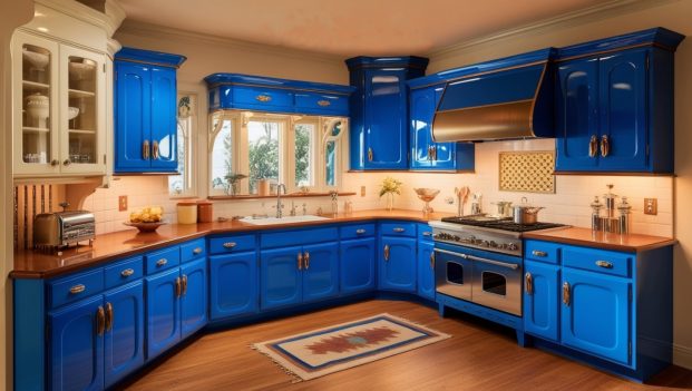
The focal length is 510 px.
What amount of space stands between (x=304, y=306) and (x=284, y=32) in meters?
2.50

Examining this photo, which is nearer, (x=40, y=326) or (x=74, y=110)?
(x=40, y=326)

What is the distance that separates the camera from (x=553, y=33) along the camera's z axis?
4.24m

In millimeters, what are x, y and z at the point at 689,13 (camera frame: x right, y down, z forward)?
(2318, -1227, 3428)

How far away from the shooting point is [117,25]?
382cm

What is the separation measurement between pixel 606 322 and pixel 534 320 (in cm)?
55

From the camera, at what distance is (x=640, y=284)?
3.22m

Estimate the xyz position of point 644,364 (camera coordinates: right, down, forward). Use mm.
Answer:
(1917, 1087, 3258)

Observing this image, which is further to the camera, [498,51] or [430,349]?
[498,51]

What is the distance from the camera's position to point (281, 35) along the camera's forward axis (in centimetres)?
460

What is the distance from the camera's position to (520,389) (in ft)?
10.3

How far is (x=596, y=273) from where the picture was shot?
336cm

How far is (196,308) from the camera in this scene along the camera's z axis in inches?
155

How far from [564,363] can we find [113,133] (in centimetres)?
362

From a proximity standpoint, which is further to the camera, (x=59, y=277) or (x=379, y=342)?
(x=379, y=342)

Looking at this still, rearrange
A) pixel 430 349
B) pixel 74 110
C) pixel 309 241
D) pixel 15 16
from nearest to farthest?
1. pixel 15 16
2. pixel 74 110
3. pixel 430 349
4. pixel 309 241

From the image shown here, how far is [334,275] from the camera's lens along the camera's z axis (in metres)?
4.84

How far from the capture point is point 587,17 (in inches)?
157

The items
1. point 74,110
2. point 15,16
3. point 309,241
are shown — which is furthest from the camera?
point 309,241

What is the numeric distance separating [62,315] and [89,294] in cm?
21

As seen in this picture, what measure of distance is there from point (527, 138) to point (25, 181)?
349cm

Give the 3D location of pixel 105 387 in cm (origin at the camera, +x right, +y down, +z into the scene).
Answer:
(-141, 112, 296)

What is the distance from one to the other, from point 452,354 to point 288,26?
2.97 meters
